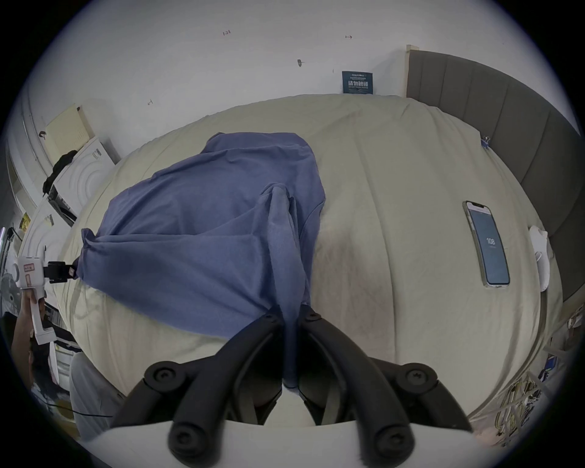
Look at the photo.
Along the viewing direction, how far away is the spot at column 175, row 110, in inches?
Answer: 30
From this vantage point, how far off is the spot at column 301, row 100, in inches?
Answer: 23
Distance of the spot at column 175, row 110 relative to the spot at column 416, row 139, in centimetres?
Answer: 128
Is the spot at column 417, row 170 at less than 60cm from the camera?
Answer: Yes.
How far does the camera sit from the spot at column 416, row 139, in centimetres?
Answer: 29
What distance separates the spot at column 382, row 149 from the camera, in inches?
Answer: 11
